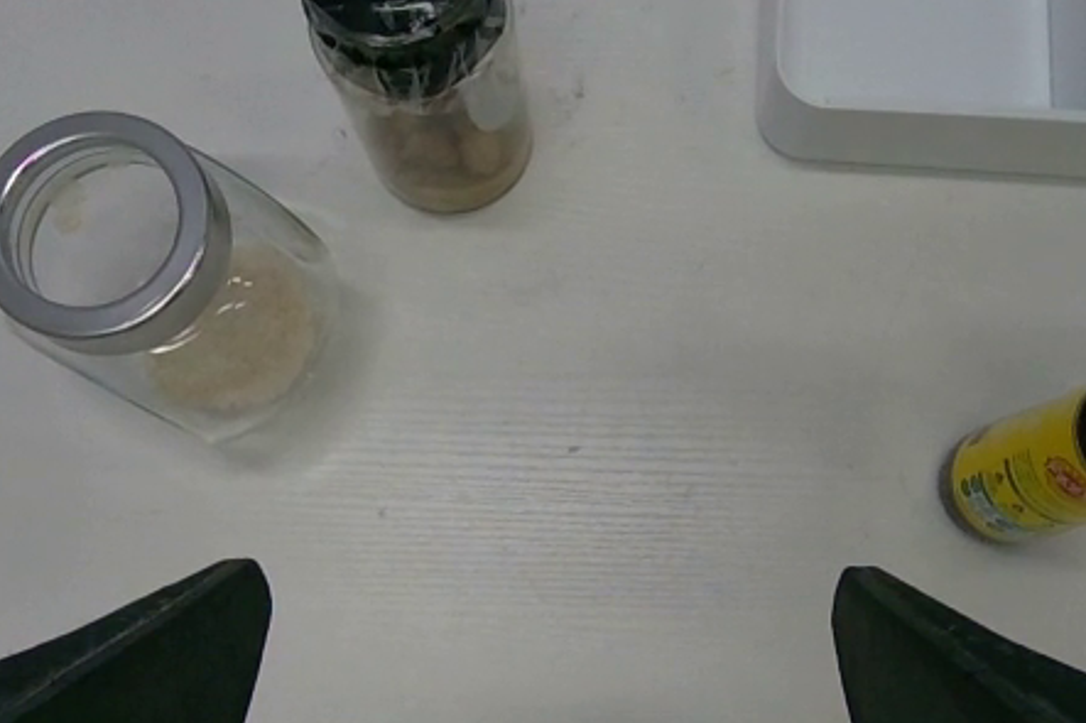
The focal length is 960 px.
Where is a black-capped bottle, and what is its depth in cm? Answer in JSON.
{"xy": [410, 42], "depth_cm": 26.8}
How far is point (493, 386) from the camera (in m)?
0.36
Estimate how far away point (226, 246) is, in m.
0.27
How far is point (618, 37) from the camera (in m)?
0.39
